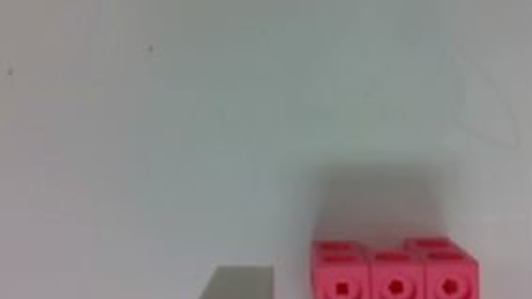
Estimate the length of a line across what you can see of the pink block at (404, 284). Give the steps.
True size ≈ 1.9 cm
Edge pixels: (371, 284), (423, 284)
Size in pixels = 423 - 371 = 52 px
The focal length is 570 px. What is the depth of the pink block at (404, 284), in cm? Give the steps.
Depth = focal length × true size / size in pixels = 570 × 1.9 / 52 = 20.8 cm
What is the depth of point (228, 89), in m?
0.240
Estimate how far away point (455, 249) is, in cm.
22.8
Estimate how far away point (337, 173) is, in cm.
24.3
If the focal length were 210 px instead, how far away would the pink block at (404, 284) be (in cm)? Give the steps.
Depth = focal length × true size / size in pixels = 210 × 1.9 / 52 = 7.7 cm
